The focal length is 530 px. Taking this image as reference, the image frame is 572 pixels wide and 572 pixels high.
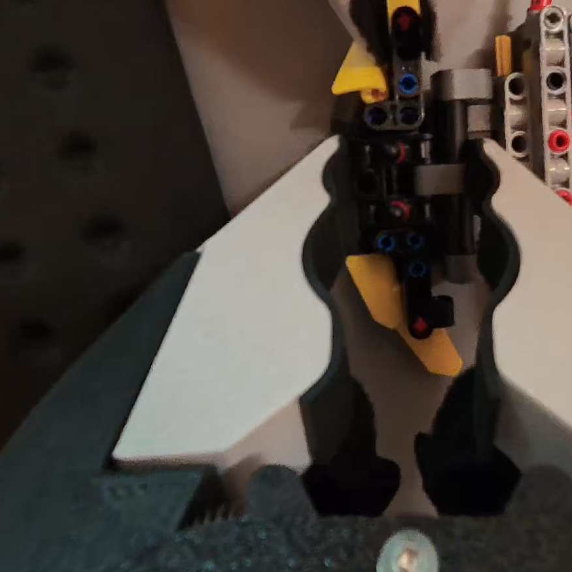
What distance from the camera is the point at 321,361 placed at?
7.8 centimetres

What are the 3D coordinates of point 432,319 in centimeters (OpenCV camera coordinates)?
(4.2, 0.9, 14.5)

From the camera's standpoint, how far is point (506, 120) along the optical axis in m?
0.129

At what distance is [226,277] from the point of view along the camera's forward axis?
0.310ft

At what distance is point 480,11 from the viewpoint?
0.461 ft

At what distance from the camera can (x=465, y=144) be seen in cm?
12.6

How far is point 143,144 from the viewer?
0.477ft

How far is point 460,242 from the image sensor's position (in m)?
0.132

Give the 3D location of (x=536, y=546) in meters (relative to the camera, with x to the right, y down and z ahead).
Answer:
(0.025, 0.025, 0.051)

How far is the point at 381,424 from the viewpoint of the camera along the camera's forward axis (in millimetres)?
177

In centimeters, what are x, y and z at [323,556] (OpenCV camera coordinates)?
(0.5, 2.5, 5.5)

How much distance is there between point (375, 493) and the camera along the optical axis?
0.590 feet
